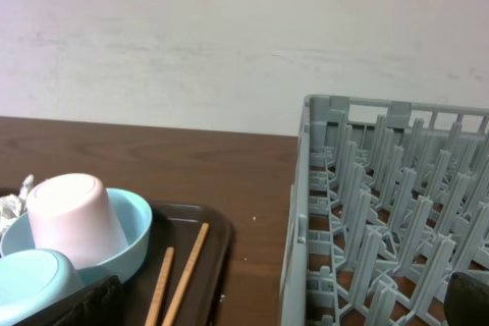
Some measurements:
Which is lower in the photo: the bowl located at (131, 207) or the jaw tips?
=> the jaw tips
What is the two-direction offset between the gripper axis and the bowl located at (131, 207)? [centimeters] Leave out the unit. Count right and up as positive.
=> (-14.8, -9.1)
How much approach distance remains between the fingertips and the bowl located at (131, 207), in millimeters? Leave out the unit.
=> 220
